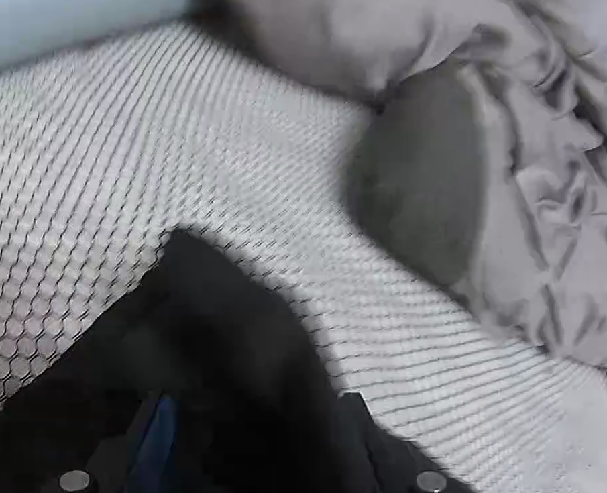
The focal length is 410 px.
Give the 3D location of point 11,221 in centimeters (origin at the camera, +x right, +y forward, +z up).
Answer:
(-16.1, 18.8, 1.9)

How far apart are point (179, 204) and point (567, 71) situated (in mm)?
516

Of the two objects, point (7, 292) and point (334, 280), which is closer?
point (7, 292)

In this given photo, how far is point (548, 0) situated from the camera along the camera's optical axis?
1.297ft

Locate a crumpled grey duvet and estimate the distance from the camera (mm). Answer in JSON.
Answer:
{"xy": [567, 222], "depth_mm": 404}

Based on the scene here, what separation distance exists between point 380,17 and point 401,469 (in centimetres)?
39.3

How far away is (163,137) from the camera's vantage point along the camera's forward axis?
0.285 meters

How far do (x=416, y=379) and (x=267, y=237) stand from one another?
0.147 m

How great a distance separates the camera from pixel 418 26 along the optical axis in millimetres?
369

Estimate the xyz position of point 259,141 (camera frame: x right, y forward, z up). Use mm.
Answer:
(-35, 334, 87)

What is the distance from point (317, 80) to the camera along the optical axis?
1.250ft

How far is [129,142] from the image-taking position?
0.267m

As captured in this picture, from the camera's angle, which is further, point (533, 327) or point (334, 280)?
point (533, 327)

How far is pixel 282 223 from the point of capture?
0.971 ft

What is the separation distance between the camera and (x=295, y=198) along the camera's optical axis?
316mm

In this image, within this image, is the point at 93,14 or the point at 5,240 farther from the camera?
the point at 93,14

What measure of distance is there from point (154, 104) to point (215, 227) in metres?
0.123

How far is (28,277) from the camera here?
0.587ft

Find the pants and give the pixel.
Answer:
[239, 343]
